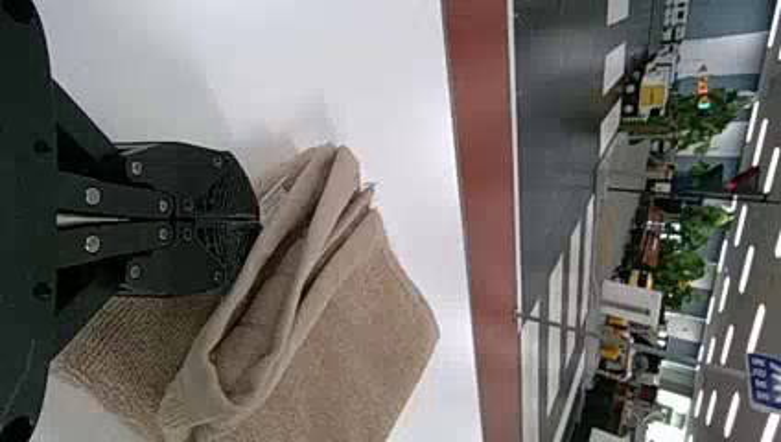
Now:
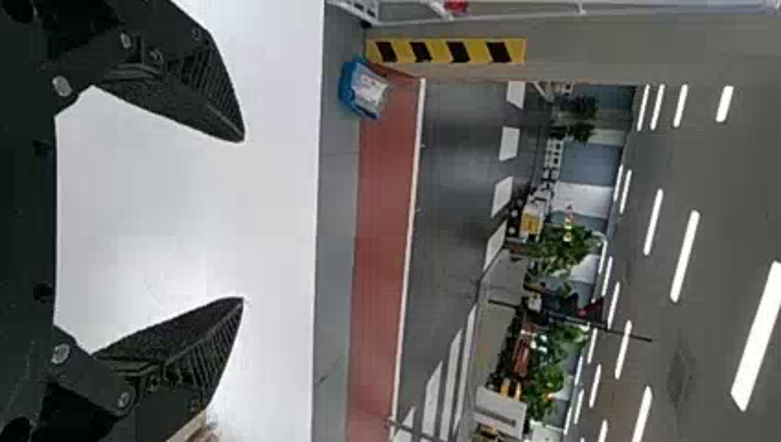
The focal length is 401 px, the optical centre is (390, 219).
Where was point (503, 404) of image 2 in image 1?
[634, 294]
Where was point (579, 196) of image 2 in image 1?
[715, 52]
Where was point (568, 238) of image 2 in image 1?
[704, 104]
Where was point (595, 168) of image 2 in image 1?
[739, 12]
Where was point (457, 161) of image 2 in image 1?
[558, 30]
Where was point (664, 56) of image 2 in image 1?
out of view
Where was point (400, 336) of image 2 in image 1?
[517, 230]
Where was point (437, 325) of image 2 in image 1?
[554, 218]
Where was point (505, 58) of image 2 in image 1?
out of view
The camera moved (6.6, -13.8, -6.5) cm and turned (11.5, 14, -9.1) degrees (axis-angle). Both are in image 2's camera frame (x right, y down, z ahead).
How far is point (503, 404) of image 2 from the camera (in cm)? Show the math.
Same point in image 1: (634, 294)
Lens distortion: small
Corrected for the turn = (634, 294) rotated by (-11.5, -14, 9.1) degrees = (506, 398)
Disparity in y = 398 - 404 = -6 px, too small to triangulate
Depth by eye ≈ 727.3 cm
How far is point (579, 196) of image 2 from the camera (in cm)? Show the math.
Same point in image 1: (715, 52)
Lens distortion: small
Corrected for the turn = (715, 52) rotated by (-11.5, -14, 9.1) degrees = (579, 193)
Disparity in y = 193 - 196 = -3 px, too small to triangulate
Depth by eye ≈ 1397.0 cm
